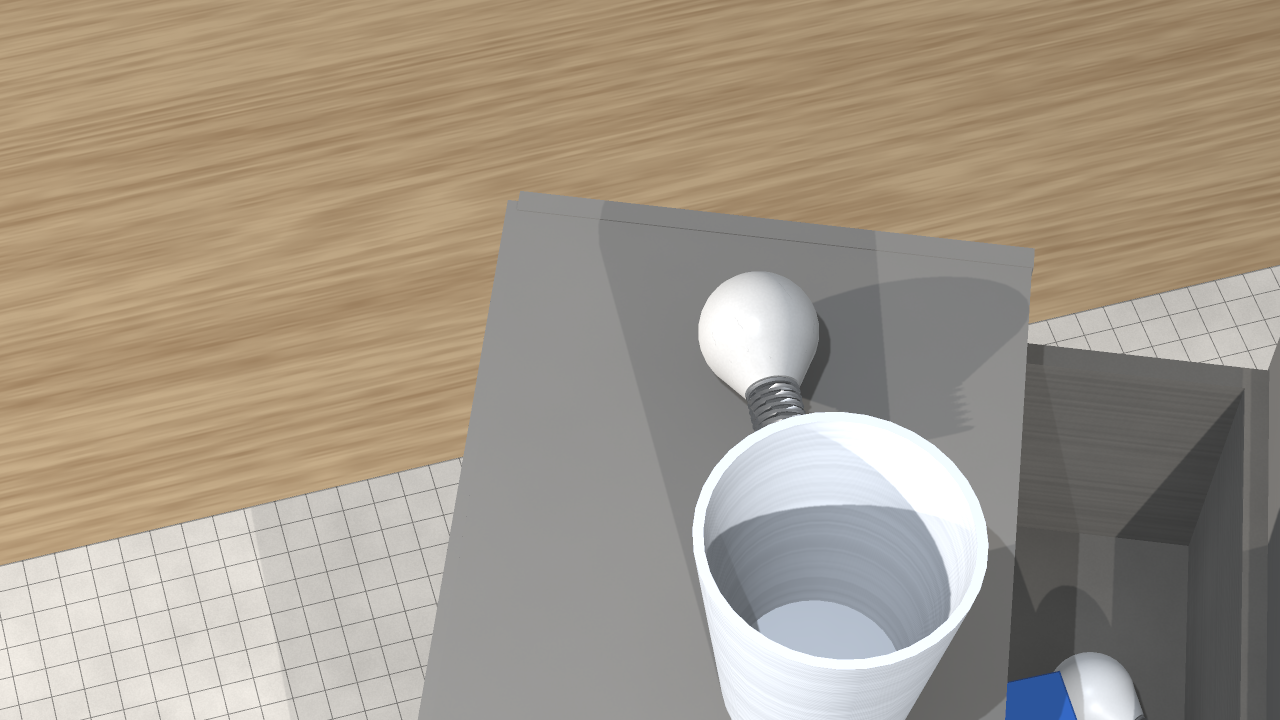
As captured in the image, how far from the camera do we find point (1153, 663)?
1089 mm

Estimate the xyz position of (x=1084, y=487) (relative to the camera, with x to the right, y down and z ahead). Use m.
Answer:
(0.155, 0.044, 1.091)

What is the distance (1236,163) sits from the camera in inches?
103.76

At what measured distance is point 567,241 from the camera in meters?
1.009

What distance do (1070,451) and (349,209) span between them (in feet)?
5.144

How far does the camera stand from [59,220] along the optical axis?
8.429 feet

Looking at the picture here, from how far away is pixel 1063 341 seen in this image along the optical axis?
1517 mm

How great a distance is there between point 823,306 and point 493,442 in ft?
0.382

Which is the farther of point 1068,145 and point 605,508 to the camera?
point 1068,145

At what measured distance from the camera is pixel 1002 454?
0.970m

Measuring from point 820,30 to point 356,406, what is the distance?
1.787 ft

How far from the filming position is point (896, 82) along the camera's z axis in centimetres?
267.2

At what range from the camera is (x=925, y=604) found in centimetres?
90.0

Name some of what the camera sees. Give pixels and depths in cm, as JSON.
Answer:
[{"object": "bulb", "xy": [761, 342], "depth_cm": 95.1}]

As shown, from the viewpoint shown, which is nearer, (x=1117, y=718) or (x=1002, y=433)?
(x=1002, y=433)

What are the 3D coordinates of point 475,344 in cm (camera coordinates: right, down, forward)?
(-13.2, -1.2, 251.5)

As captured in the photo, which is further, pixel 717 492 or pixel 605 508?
pixel 605 508

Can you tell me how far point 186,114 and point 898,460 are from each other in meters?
1.826
